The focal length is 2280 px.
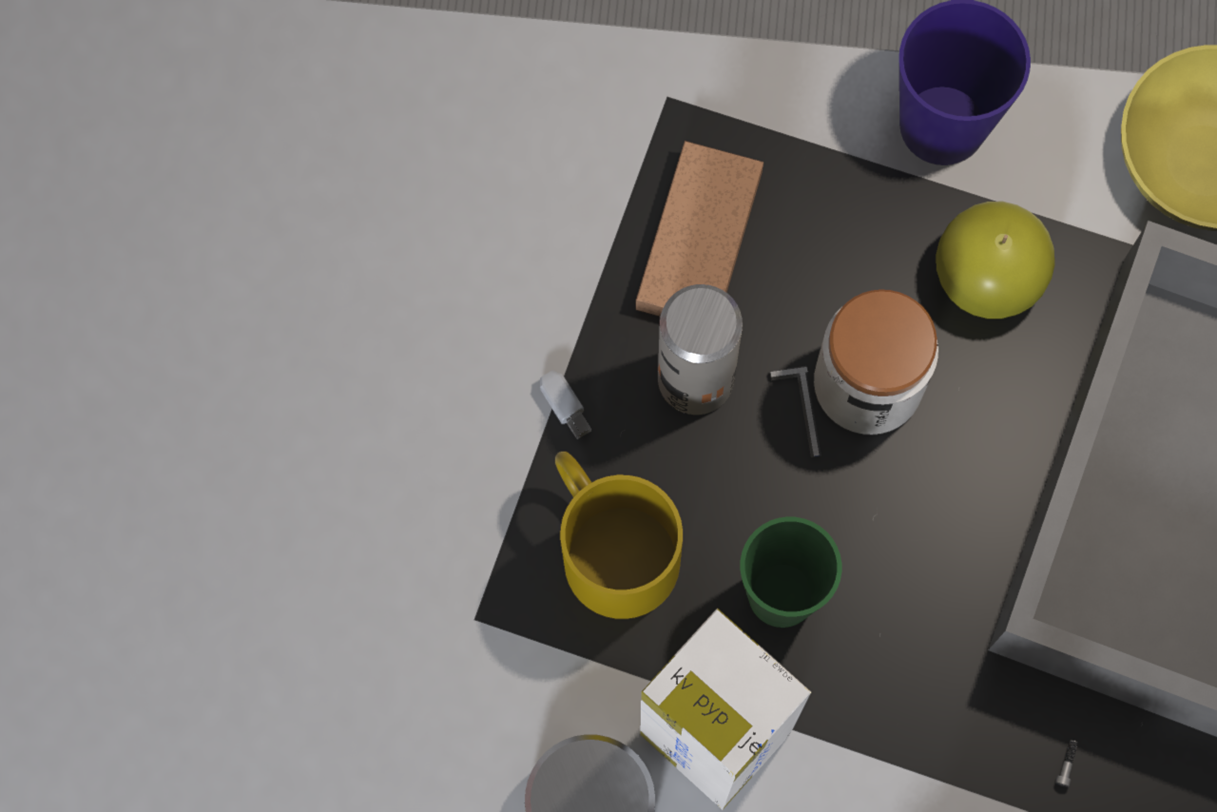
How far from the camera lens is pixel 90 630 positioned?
5.081 ft

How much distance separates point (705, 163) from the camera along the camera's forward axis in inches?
63.39

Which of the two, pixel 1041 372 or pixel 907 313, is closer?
pixel 907 313

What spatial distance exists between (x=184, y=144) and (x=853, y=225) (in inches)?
19.03

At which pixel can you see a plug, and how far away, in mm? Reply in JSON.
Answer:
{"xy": [564, 402], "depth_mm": 1574}

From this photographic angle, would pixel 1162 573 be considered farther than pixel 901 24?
No

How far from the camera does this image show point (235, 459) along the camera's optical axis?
1580 mm

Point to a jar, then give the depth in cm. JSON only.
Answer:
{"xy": [876, 361], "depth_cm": 148.5}

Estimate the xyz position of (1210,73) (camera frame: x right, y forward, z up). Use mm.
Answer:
(428, 1621, 236)

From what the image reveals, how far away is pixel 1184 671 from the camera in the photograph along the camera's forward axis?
5.019 feet

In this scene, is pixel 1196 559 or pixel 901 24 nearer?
pixel 1196 559

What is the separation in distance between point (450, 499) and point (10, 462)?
0.306m

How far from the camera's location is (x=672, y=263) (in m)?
1.590

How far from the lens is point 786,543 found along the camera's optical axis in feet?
4.950

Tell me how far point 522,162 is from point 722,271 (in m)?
0.170

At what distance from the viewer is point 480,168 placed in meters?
1.636

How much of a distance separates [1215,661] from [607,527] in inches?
16.49

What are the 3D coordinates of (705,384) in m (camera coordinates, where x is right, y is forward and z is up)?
(0.064, 1.508, 0.014)

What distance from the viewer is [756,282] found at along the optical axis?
63.38 inches
